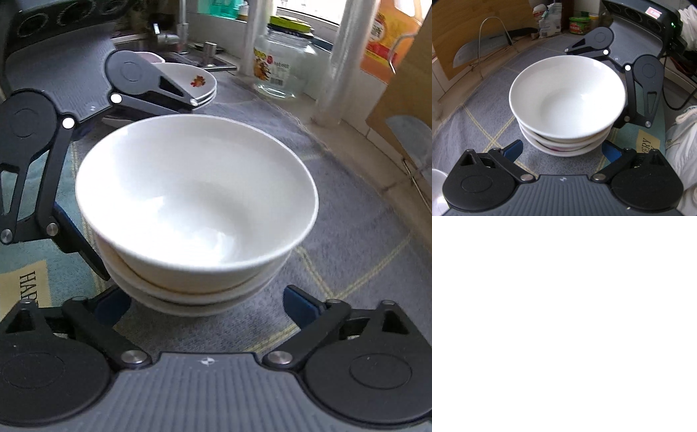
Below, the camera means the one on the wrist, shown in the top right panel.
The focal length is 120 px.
Given the grey cloth at x=486, y=106 and the point at x=512, y=178, the farther one from the lens is the grey cloth at x=486, y=106.
In this image, the point at x=462, y=85 is behind the point at x=565, y=164 by roughly 124 mm.
The estimated distance from the grey cloth at x=486, y=106 to the point at x=512, y=178 is 182 mm.
From the lens, the point at x=471, y=37 is about 204 mm away.
